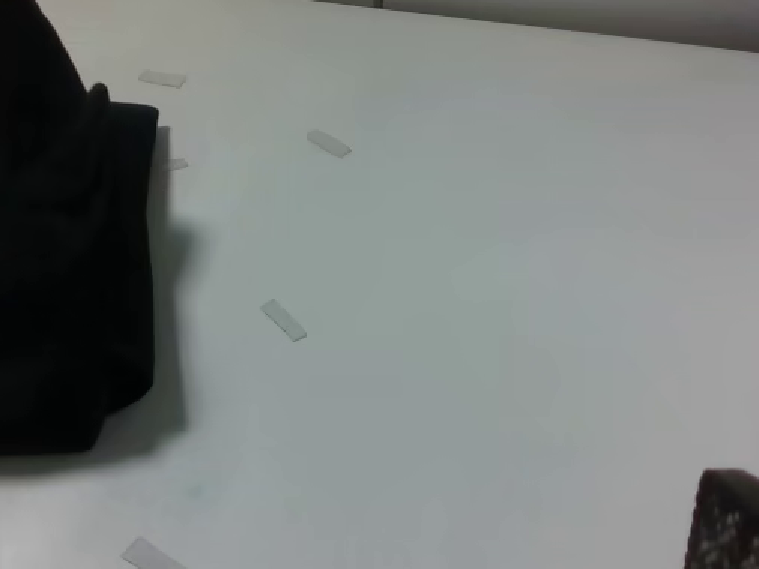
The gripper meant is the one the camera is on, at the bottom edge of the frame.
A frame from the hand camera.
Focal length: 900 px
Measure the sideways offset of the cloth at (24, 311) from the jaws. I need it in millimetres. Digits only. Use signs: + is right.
-124
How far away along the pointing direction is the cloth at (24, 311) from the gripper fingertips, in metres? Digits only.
0.27
